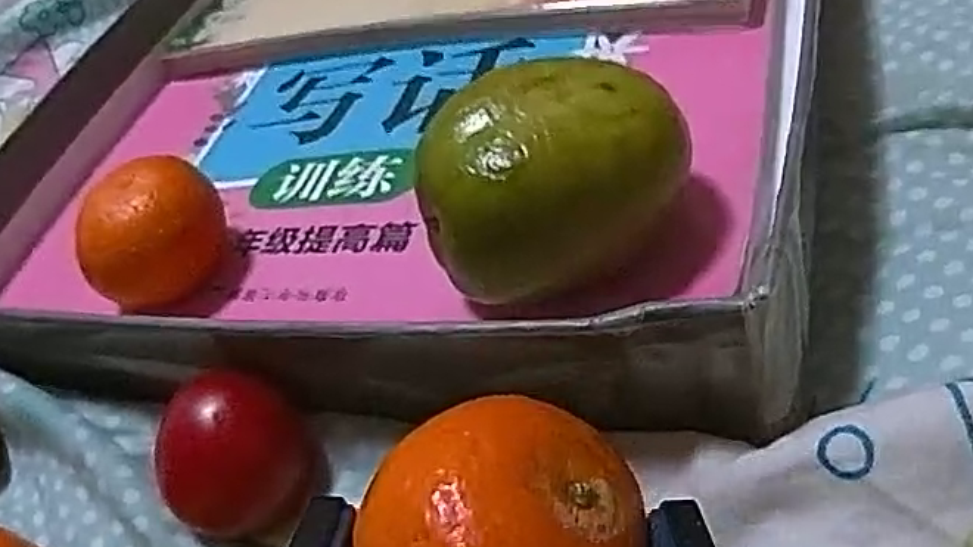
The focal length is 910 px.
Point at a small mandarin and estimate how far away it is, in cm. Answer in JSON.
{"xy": [149, 233], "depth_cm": 19.7}
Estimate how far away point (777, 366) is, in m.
0.129
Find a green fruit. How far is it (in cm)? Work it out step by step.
Pixel: (552, 182)
Endpoints: (422, 216), (688, 131)
Size in the image = √((688 − 422)² + (216 − 131)²) = 279 px
True size ≈ 5.1 cm
Distance = focal length × true size ÷ size in the image = 910 × 5.1 ÷ 279 = 16.6 cm
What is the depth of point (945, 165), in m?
0.169
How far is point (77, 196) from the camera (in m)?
0.267
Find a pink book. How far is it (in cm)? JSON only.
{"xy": [382, 167], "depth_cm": 22.6}
